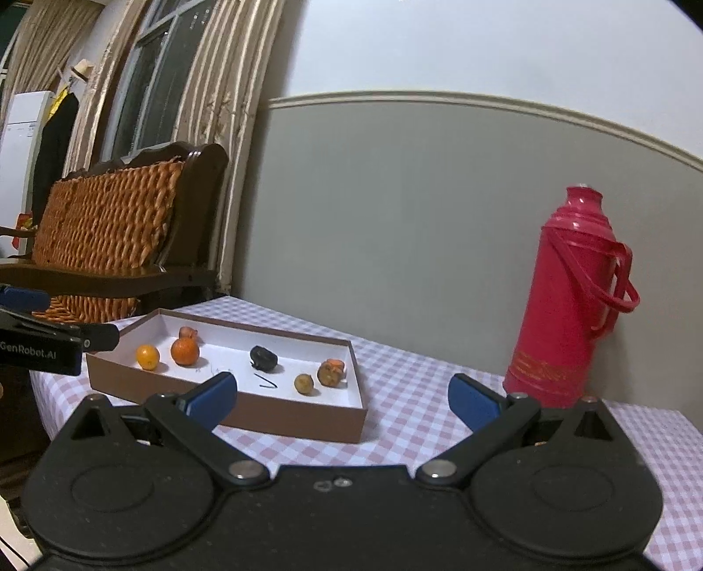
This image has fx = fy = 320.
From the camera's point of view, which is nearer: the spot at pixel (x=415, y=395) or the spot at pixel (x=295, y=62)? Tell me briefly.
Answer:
That's the spot at pixel (x=415, y=395).
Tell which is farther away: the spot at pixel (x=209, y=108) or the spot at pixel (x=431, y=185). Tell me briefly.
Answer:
The spot at pixel (x=209, y=108) sits farther back.
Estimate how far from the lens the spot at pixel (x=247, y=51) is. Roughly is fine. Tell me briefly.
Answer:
71 centimeters, roughly.
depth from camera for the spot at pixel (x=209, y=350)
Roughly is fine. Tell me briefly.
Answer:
Approximately 47 centimeters.
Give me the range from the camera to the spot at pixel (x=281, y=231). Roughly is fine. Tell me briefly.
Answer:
About 79 centimeters from the camera.
